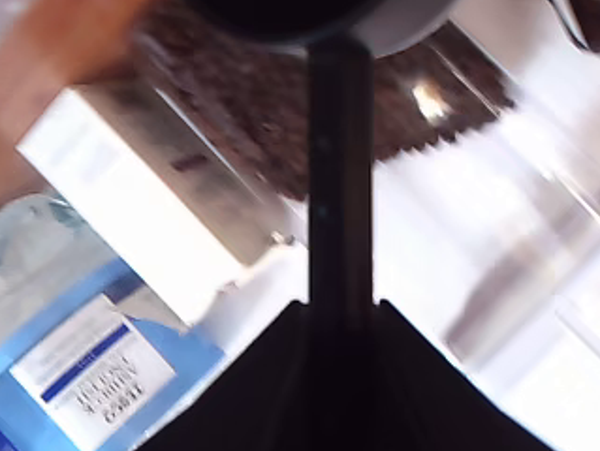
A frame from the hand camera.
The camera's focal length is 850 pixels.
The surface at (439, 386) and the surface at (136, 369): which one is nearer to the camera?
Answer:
the surface at (439, 386)
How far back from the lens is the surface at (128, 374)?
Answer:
approximately 536mm
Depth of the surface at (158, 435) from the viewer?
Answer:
approximately 94mm
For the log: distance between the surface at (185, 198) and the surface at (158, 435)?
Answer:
approximately 392mm
